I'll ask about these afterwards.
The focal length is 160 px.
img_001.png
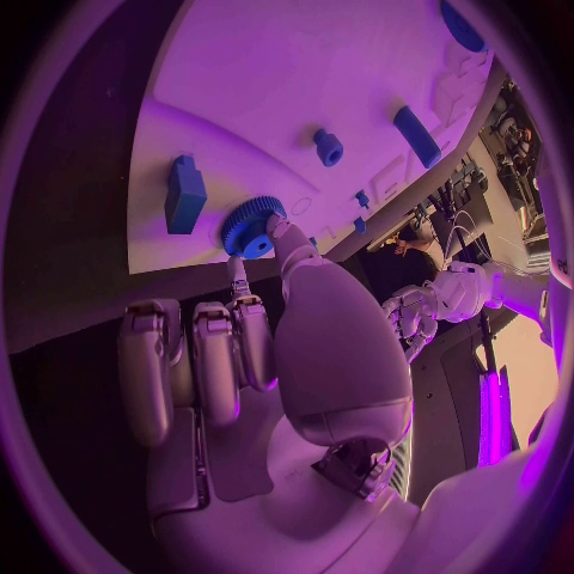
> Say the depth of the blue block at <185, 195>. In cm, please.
5.3 cm
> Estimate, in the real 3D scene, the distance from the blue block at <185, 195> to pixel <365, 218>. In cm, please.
35.1 cm
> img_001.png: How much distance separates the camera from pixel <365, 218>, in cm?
31.2 cm
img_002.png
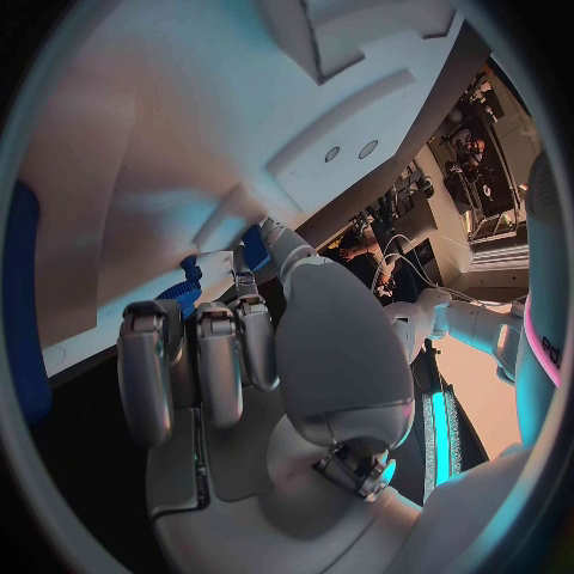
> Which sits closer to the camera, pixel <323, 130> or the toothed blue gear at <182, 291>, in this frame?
Pixel <323, 130>
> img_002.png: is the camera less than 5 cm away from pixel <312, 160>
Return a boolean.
False
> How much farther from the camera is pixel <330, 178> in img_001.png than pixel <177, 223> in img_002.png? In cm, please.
5.4 cm
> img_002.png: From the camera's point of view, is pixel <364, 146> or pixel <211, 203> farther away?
Pixel <364, 146>
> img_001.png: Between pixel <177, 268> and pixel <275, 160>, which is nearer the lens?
Pixel <275, 160>
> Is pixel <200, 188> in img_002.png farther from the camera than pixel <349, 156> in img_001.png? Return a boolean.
False
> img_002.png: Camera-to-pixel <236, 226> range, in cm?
11.1 cm
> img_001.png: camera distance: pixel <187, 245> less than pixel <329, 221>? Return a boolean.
True
